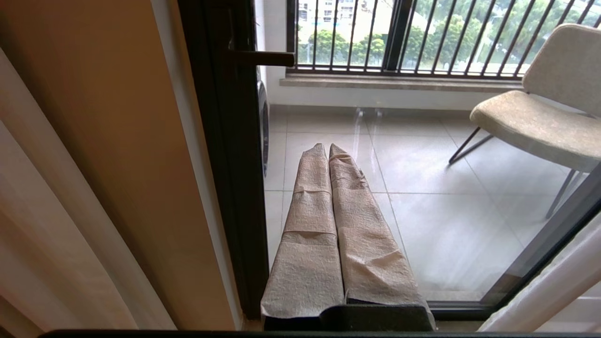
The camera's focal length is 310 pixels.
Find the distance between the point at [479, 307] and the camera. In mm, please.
1167

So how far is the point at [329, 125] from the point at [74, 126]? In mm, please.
1658

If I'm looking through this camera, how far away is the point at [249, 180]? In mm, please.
693

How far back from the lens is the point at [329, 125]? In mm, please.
2022

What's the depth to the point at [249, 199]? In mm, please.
733

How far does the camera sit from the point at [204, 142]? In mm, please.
598

